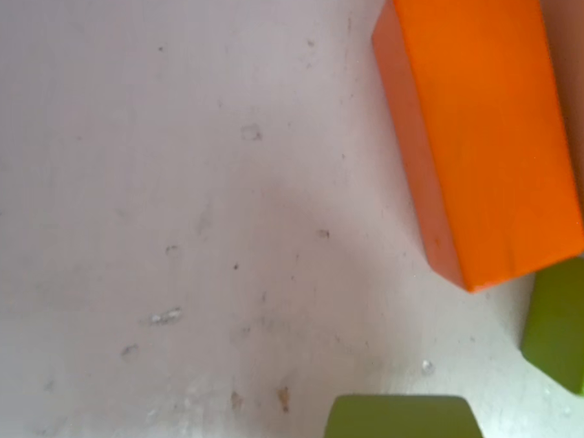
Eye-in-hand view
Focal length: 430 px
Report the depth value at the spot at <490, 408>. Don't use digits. four inches
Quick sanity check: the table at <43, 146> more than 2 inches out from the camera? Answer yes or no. yes
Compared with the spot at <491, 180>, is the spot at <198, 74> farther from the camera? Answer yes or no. yes
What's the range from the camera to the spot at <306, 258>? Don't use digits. five inches
